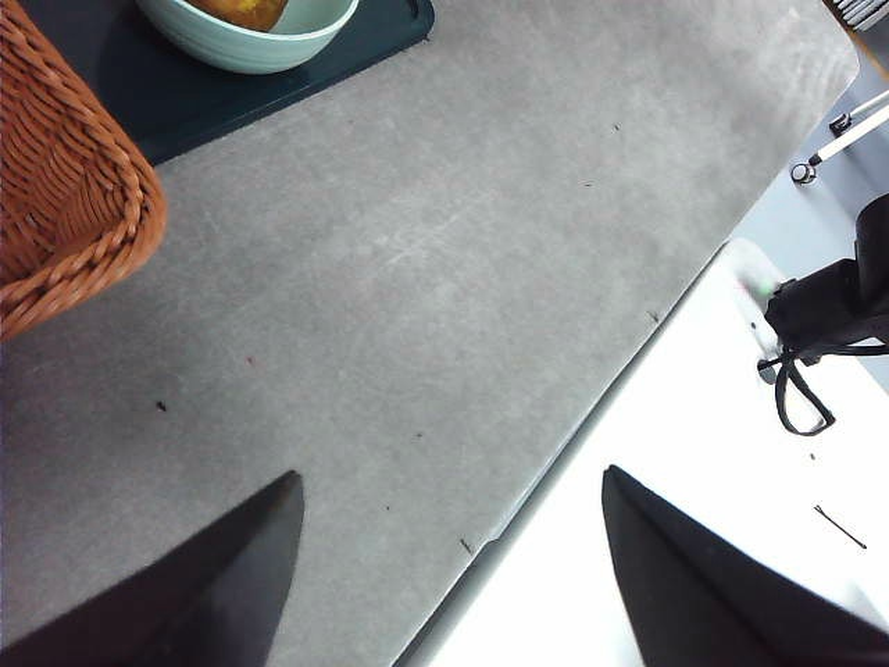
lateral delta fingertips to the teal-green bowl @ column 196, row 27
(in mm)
121 to the left
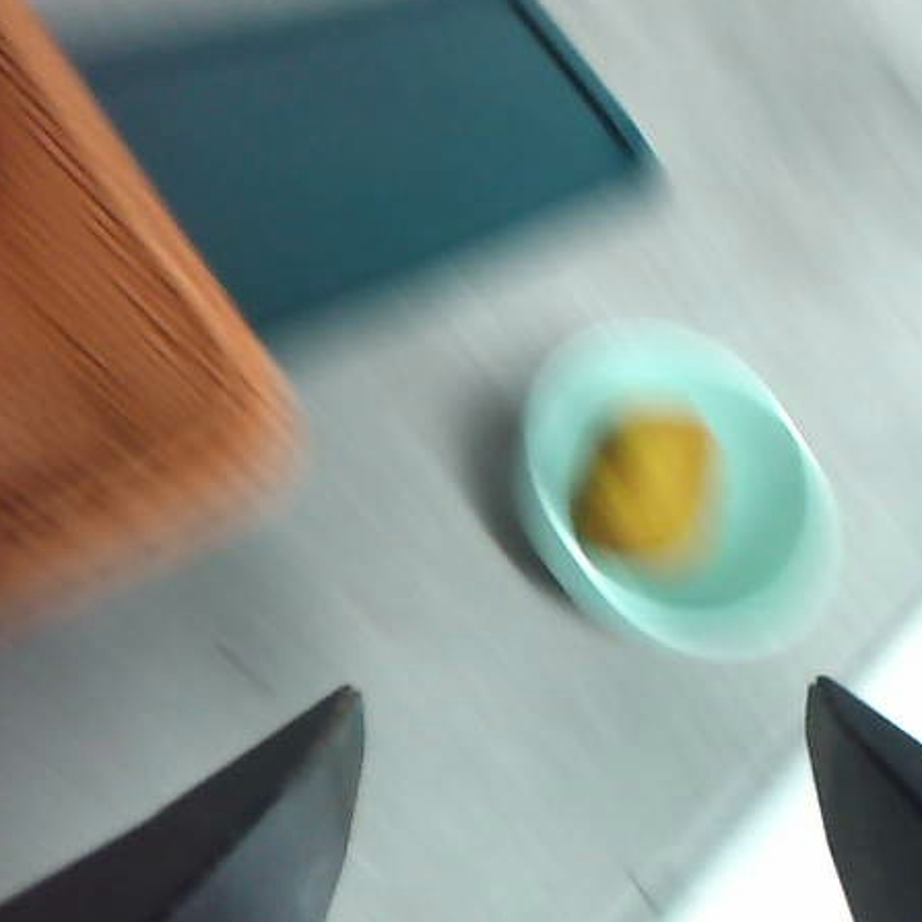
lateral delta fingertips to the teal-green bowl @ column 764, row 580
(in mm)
66 to the right
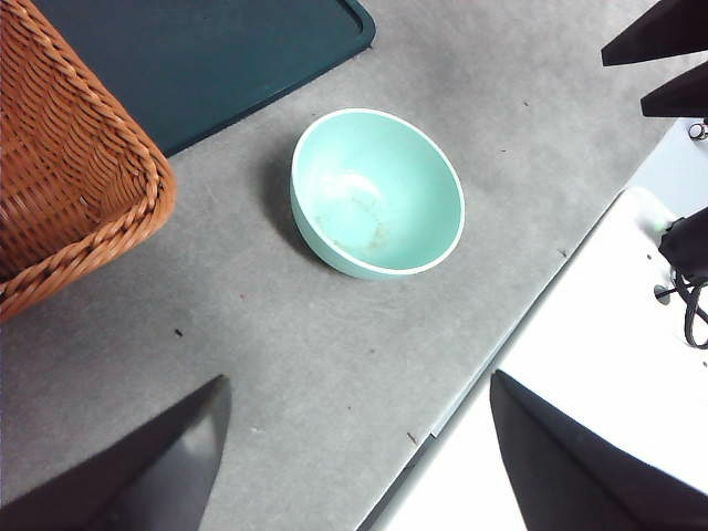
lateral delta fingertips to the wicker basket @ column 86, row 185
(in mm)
160 to the left
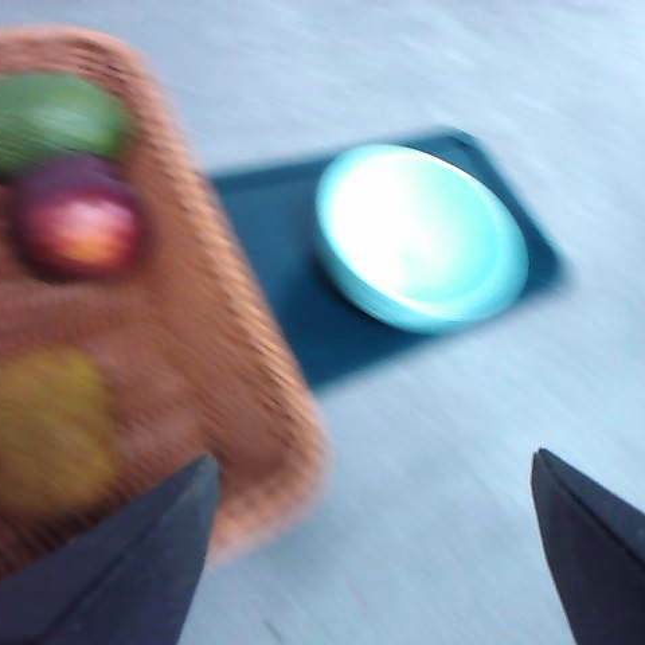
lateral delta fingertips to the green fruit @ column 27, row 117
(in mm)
172 to the left
